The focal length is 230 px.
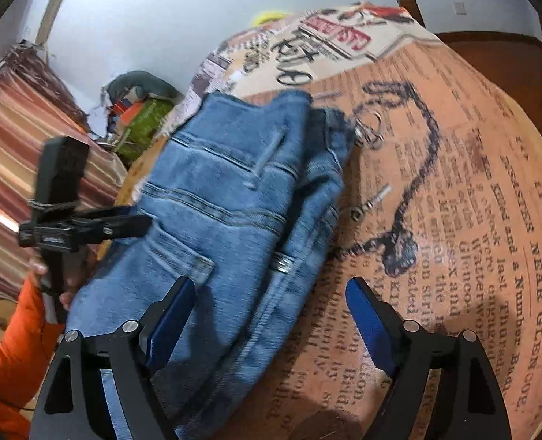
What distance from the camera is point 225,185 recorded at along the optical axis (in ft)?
0.487

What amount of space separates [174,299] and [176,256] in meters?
0.053

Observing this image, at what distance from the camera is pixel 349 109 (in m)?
0.213

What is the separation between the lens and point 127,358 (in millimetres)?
49

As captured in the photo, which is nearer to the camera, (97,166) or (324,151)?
(324,151)

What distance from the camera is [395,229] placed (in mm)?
133

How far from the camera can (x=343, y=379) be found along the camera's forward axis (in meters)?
0.096

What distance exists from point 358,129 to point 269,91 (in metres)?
0.174

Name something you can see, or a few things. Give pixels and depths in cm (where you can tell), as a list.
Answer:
- orange sleeve [13,346]
- jeans [240,200]: 13.7 cm
- cover [460,200]: 11.1 cm

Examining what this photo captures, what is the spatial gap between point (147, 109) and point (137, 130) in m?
0.202

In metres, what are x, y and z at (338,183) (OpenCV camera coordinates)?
(0.042, -0.023, 0.137)

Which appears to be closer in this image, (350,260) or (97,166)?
(350,260)

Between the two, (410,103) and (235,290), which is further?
(410,103)

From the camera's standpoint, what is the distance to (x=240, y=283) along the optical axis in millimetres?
111

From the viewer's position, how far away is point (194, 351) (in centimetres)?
9.9

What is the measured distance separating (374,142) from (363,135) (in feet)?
0.053

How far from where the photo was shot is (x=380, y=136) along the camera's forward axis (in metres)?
0.174

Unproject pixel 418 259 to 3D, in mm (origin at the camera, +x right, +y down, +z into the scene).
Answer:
(88, 23, 113)
